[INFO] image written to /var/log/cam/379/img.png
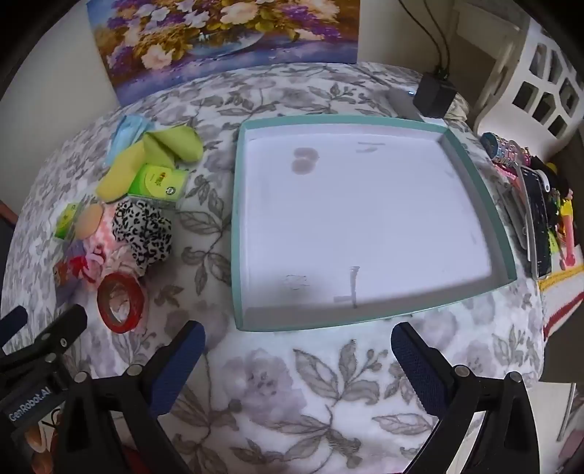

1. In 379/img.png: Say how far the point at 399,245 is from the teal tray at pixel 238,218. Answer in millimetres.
about 153 millimeters
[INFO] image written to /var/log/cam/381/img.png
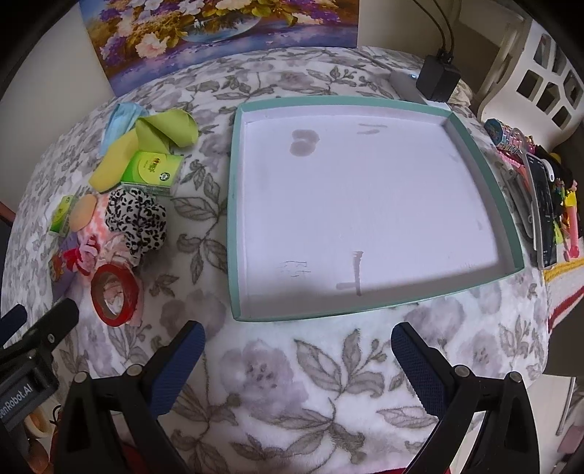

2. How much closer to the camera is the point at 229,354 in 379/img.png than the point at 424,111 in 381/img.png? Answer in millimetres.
42 millimeters
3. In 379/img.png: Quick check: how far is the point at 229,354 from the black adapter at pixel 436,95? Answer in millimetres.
about 385 millimeters
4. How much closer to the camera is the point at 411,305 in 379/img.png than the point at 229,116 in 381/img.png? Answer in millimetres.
63 millimeters
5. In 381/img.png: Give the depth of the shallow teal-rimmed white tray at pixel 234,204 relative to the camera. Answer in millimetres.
about 174 millimeters
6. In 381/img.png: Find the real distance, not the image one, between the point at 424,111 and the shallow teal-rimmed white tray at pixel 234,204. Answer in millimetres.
about 272 millimeters
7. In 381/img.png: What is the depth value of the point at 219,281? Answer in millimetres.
about 183 millimeters
